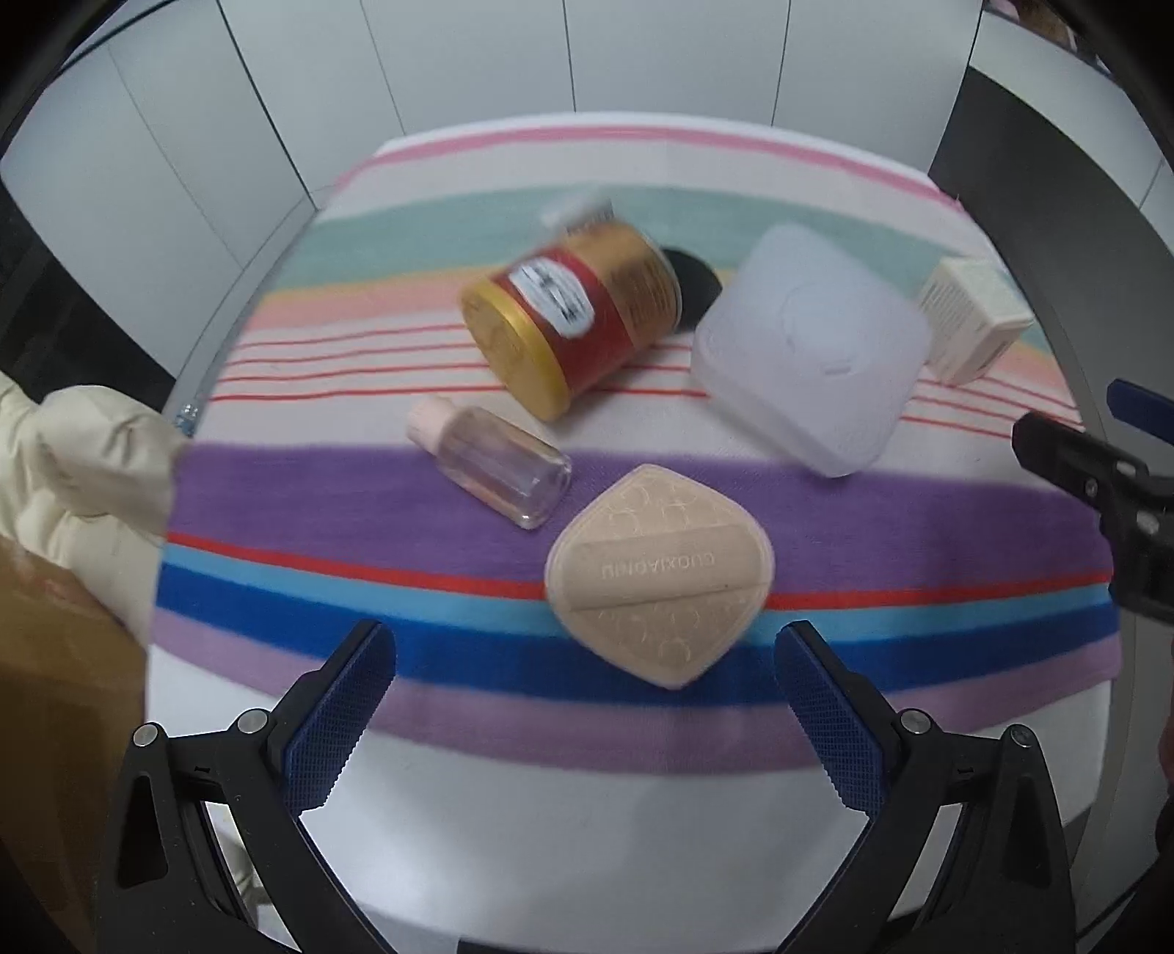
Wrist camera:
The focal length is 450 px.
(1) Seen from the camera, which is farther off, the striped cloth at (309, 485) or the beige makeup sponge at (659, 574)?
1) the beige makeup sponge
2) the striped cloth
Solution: 2
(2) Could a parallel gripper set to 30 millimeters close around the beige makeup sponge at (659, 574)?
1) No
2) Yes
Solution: 1
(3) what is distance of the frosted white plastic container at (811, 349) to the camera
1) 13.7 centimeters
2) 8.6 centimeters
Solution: 1
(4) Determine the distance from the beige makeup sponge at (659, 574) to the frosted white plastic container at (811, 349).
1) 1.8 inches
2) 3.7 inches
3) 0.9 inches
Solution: 2
